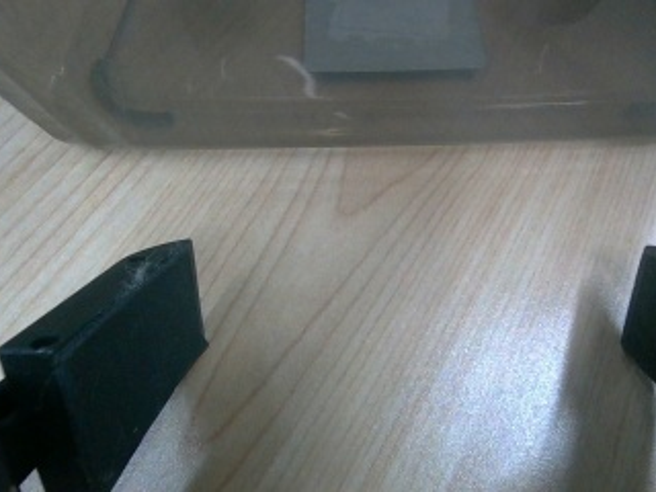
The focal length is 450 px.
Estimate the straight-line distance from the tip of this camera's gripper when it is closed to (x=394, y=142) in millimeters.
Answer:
36

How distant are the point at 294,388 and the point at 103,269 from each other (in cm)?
5.3

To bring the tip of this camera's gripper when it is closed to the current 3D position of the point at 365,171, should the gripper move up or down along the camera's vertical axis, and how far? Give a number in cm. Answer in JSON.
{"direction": "up", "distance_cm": 2.7}

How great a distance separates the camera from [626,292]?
0.096m

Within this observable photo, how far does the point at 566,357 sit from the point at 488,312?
1.9 cm

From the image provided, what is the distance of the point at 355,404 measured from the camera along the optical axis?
9.1 centimetres

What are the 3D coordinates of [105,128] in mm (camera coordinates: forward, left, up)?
(117, 55, 30)

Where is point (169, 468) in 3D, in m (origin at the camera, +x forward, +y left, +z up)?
(0.089, 0.030, -0.043)

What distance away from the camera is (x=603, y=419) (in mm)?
85

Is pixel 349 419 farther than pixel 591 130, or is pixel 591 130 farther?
pixel 591 130

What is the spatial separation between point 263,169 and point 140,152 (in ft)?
0.110

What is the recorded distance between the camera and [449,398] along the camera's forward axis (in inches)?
3.53

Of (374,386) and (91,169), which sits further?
(91,169)

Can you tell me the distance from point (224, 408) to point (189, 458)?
11mm

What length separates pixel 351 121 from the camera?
12.0 centimetres

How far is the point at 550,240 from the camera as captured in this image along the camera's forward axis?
0.103 metres

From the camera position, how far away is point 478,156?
114 millimetres

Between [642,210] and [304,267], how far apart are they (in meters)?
0.085

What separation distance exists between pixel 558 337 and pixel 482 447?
0.096ft

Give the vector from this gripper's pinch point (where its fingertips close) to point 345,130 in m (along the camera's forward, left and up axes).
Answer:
(0.008, 0.016, 0.039)

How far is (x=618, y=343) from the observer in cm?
9.1

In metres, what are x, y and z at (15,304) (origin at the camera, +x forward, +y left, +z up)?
(0.107, 0.070, -0.013)

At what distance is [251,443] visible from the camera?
9.0 cm

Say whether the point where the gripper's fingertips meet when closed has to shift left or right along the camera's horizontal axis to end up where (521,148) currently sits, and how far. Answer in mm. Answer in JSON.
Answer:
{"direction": "right", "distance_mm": 31}

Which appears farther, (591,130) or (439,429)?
(591,130)
